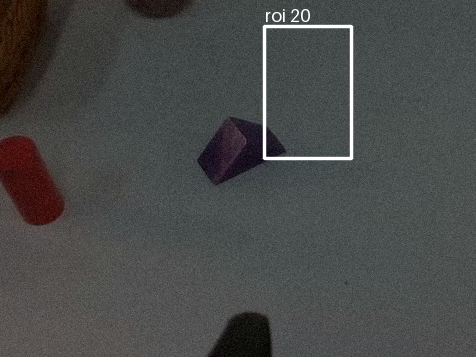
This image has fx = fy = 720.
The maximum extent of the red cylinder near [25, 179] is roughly 2.4 inches.
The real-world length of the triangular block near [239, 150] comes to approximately 2.2 inches.
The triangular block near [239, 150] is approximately 1.5 inches in width.
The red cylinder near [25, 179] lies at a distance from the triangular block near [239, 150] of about 5.2 inches.
